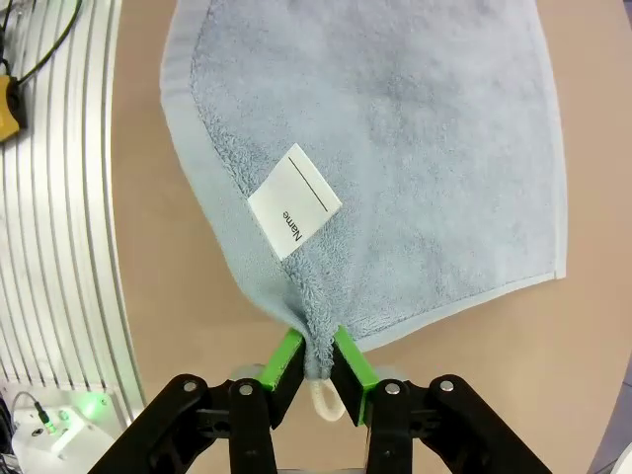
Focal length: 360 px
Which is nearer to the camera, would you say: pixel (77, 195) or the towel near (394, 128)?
The towel near (394, 128).
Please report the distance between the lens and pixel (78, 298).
~38.9 cm.
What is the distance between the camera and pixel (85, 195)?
~37.2 cm.
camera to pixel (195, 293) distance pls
~26.6 cm.
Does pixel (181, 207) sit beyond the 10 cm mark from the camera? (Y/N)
Y.
